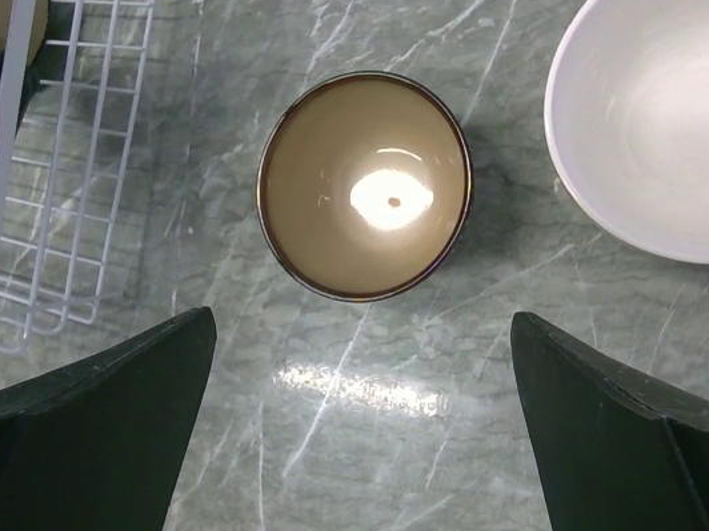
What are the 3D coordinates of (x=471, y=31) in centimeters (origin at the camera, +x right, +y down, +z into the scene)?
(6.6, -13.3, 29.2)

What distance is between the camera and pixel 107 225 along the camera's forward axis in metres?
0.394

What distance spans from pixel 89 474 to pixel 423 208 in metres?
0.231

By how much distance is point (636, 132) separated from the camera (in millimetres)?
224

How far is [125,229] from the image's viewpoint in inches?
15.24

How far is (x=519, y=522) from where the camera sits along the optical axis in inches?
11.00

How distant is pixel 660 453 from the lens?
68mm

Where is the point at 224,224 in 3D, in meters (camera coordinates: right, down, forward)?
(-0.087, -0.028, 0.354)

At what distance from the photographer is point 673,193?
0.724 ft

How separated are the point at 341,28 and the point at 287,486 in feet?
0.950

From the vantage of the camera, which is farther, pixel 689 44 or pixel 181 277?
pixel 181 277

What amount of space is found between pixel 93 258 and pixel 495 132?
30.3 cm

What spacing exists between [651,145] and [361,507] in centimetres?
25.2

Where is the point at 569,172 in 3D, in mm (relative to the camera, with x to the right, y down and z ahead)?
(81, -35, 192)

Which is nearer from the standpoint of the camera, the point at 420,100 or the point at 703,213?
the point at 703,213

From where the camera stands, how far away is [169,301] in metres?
0.371

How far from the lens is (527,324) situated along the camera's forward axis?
134mm

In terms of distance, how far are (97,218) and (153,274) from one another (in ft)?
0.216

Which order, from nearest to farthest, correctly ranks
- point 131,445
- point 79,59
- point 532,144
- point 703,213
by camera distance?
point 131,445 → point 703,213 → point 532,144 → point 79,59

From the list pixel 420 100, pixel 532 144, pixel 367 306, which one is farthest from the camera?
pixel 367 306

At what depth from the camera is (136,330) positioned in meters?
0.382

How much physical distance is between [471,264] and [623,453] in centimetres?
21.5

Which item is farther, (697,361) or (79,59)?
(79,59)
